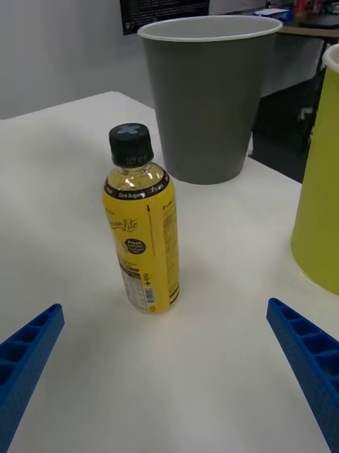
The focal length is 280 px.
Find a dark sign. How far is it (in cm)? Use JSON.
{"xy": [133, 15], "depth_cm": 132.0}
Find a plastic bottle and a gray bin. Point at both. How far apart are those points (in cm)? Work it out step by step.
Plastic bottle: pixel (139, 203), depth ≈ 21.5 cm
Gray bin: pixel (206, 88), depth ≈ 37.9 cm
Difference in the image plane ≈ 18.8 cm
Depth difference = 37.9 - 21.5 = 16.4 cm
Straight-line distance = sqrt(difference in the image plane^2 + depth difference^2) = sqrt(18.8^2 + 16.4^2) = 24.9 cm
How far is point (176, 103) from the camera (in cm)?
41.2
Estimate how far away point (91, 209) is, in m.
0.473
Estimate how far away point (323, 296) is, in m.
0.325
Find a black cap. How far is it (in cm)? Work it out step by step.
Location: (130, 145)
Opposite edges: (127, 123), (134, 166)
Size in the image = sqrt((134 - 127)^2 + (166 - 123)^2) = 44 px
Actual size ≈ 3.3 cm
Distance from the camera = focal length * actual size / size in the image = 280 * 3.3 / 44 = 21.0 cm
